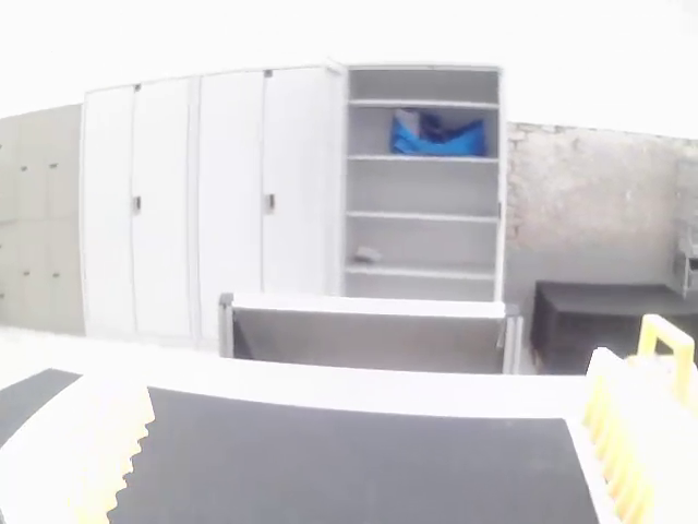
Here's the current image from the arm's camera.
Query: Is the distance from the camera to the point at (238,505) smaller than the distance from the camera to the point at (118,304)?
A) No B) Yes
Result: B
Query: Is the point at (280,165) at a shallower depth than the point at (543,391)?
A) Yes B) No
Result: B
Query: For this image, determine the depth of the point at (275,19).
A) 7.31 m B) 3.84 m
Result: B
